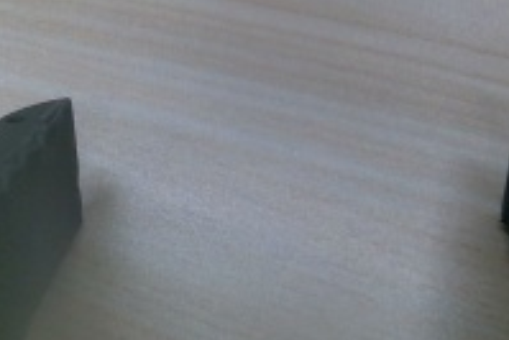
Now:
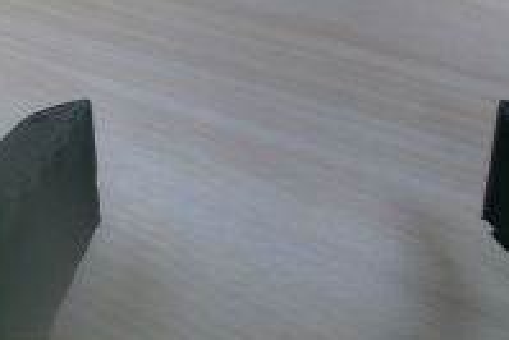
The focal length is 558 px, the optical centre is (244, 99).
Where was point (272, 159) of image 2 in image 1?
[124, 133]
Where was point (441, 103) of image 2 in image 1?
[320, 59]
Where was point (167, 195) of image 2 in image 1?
hidden
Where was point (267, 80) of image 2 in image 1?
[124, 44]
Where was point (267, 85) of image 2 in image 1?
[123, 49]
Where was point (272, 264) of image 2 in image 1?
[117, 253]
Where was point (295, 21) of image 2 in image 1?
out of view
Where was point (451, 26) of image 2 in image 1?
out of view
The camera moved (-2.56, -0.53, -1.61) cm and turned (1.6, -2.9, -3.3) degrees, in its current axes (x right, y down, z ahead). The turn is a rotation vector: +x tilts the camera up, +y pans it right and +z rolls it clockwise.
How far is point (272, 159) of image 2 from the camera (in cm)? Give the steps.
In image 1: (124, 133)
Lens distortion: small
Corrected for the turn = (124, 133) rotated by (-1.6, 2.9, 3.3) degrees = (151, 142)
Disparity in x = 151 - 272 = -121 px
Pixels from centre = 151 - 244 = -93 px
Depth = (focal length * move right - pixels from centre * move ahead) / disparity = (558 * (-2.56) - (-93) * (-1.61)) / (-121) = (-1428.48 - 149.73) / (-121) = -1578.21 / (-121) = 13.0 cm
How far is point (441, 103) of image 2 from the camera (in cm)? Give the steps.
In image 1: (320, 59)
Lens distortion: small
Corrected for the turn = (320, 59) rotated by (-1.6, 2.9, 3.3) degrees = (351, 80)
Disparity in x = 351 - 441 = -90 px
Pixels from centre = 351 - 244 = 107 px
Depth = (focal length * move right - pixels from centre * move ahead) / disparity = (558 * (-2.56) - 107 * (-1.61)) / (-90) = (-1428.48 - (-172.27)) / (-90) = -1256.21 / (-90) = 14.0 cm
